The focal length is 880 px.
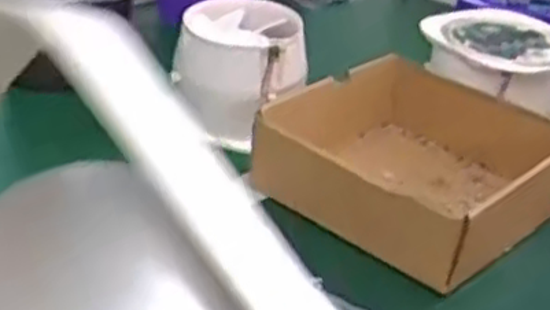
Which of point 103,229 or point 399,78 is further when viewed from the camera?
point 399,78

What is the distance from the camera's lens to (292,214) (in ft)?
2.29

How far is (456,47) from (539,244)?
8.08 inches

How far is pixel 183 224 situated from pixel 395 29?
1060mm

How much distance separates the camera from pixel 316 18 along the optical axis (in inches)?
49.15

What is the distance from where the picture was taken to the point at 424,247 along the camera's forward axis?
628 millimetres

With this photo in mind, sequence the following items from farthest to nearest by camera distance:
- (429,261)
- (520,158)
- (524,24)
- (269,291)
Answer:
1. (524,24)
2. (520,158)
3. (429,261)
4. (269,291)

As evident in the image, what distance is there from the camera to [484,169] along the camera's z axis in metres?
0.80

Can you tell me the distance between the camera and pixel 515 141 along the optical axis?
0.76m

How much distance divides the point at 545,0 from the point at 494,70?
0.18 m

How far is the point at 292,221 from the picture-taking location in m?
0.69

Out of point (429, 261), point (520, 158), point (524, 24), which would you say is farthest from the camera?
point (524, 24)

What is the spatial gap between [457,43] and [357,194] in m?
0.23

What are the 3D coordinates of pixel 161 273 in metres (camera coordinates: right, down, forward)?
(-0.023, 0.024, 0.180)

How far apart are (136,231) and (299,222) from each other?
0.50 meters

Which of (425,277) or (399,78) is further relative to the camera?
(399,78)

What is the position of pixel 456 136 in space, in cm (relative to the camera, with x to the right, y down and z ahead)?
(16.4, -1.7, 80.6)

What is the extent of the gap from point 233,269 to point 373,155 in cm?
63.5

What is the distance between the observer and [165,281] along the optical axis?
178mm

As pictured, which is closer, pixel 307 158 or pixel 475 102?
pixel 307 158

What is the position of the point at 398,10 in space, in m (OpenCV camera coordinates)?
(0.166, -0.195, 1.198)

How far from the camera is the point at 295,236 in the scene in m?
0.67

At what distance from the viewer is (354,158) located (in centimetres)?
79.5
